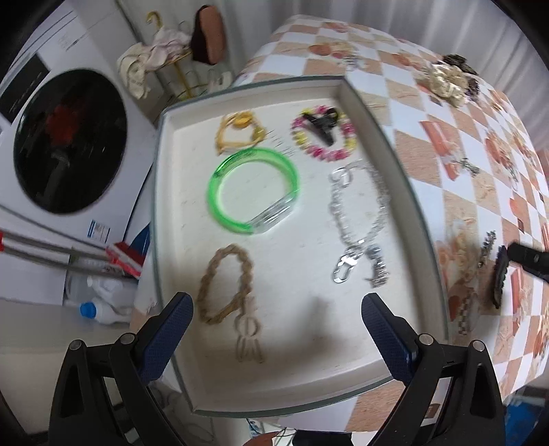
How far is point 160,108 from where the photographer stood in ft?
3.219

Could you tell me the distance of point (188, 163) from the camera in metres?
0.198

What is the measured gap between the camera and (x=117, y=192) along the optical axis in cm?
67.3

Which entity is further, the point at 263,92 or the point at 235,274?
the point at 263,92

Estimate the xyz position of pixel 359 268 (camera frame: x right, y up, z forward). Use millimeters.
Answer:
(67, -28, 163)

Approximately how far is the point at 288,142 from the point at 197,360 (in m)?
0.219

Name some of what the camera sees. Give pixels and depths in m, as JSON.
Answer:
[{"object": "desk", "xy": [429, 144], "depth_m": 0.199}, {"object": "white tray", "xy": [347, 360], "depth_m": 0.145}]

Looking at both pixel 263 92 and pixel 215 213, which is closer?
pixel 215 213

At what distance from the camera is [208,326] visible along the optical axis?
0.515 ft

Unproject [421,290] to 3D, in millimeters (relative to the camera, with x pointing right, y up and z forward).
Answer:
(126, -49, 149)

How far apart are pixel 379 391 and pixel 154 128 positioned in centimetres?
113.2

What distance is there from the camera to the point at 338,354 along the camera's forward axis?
0.482 ft

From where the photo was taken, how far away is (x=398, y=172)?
0.515 ft

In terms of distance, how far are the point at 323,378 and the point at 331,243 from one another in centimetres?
11.5

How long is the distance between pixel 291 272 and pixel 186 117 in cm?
20.2

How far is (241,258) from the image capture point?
16.9cm

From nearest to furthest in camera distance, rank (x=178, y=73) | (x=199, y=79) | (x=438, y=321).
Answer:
(x=438, y=321)
(x=178, y=73)
(x=199, y=79)

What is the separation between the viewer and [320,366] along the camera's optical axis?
0.477 feet
